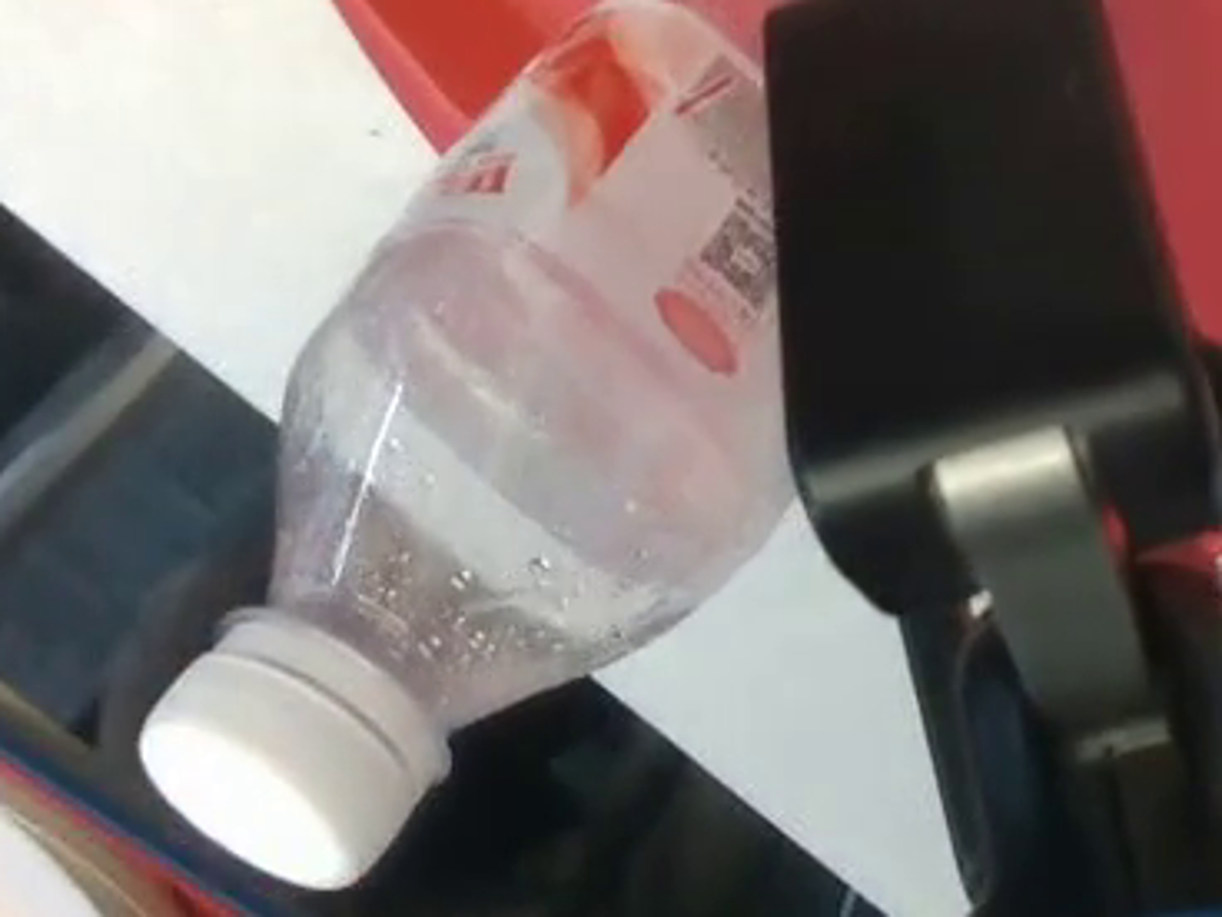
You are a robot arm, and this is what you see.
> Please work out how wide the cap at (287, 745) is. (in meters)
roughly 0.032 meters
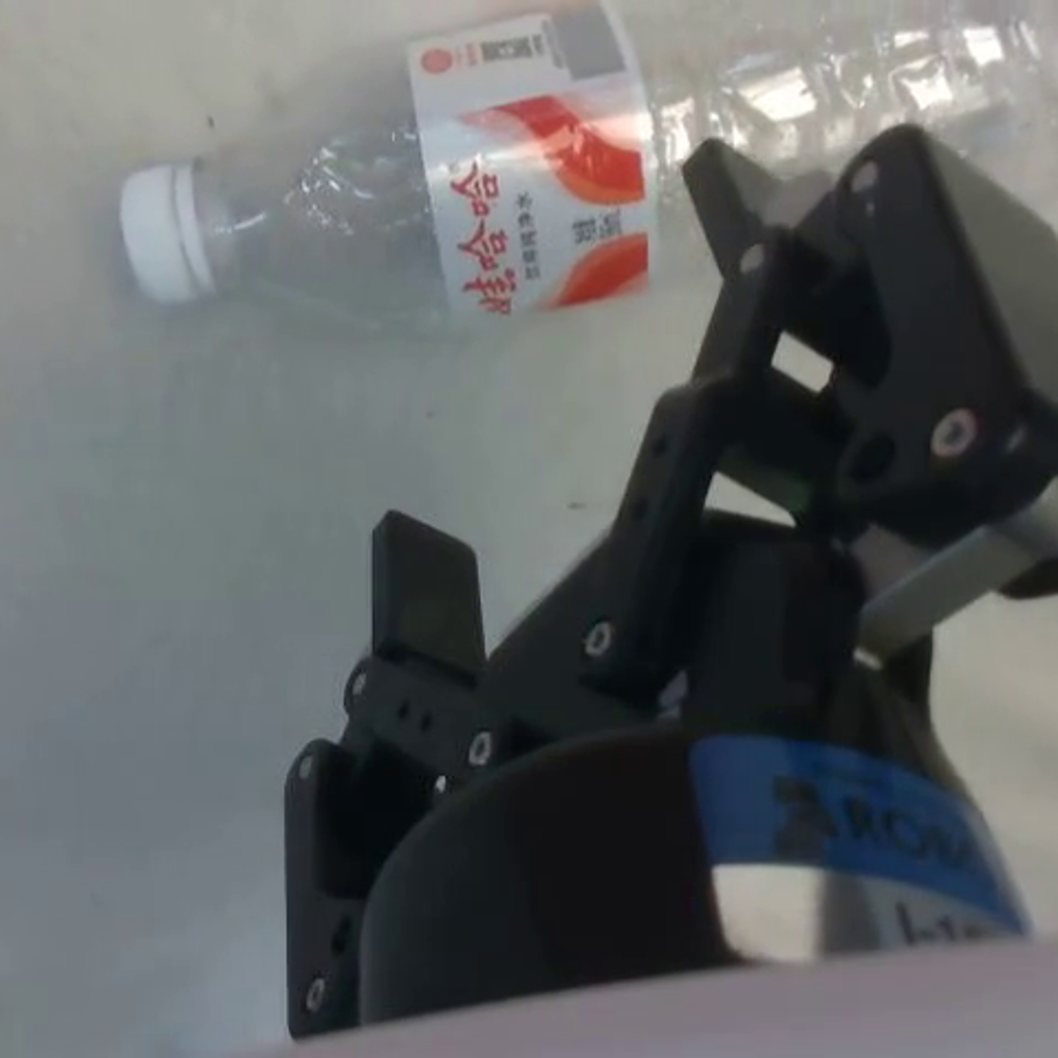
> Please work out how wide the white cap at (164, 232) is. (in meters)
roughly 0.018 meters
